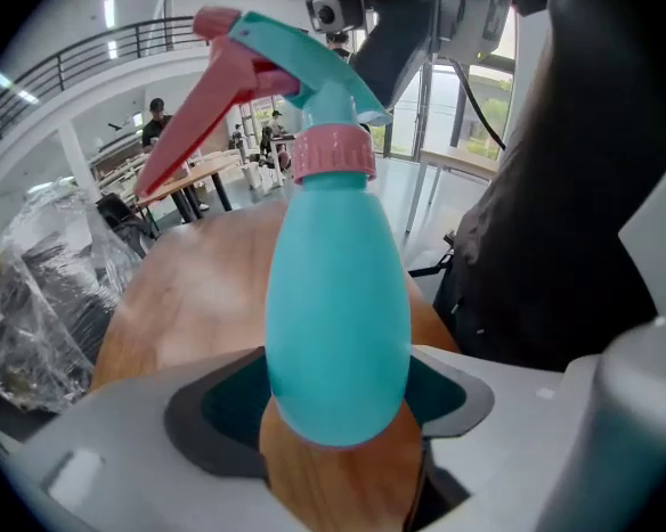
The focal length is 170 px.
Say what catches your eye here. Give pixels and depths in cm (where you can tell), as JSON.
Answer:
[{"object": "pink trigger", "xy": [189, 121]}, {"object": "pink collar", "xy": [332, 155], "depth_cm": 7.3}, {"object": "teal spray bottle", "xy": [338, 308], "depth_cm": 6.9}]

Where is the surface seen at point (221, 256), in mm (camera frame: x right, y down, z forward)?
(-220, -18, 308)

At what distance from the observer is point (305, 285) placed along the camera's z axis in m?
0.07

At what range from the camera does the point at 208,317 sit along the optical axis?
8.38 inches

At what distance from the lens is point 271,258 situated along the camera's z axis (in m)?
0.29

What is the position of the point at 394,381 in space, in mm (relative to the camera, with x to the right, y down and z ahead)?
(32, 61, 77)

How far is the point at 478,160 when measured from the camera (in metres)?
0.96

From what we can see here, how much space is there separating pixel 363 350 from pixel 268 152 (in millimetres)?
3155

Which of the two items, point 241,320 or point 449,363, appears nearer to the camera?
point 449,363

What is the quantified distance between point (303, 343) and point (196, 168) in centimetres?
195.7

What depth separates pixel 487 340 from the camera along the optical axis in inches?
5.33

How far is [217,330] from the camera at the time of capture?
19.9 centimetres

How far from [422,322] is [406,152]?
4384 mm

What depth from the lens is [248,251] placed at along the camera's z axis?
314 millimetres

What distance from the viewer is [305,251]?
0.07 meters

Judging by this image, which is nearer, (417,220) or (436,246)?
(436,246)

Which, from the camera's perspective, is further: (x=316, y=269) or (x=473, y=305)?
(x=473, y=305)

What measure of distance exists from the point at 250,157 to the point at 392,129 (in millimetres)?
3108
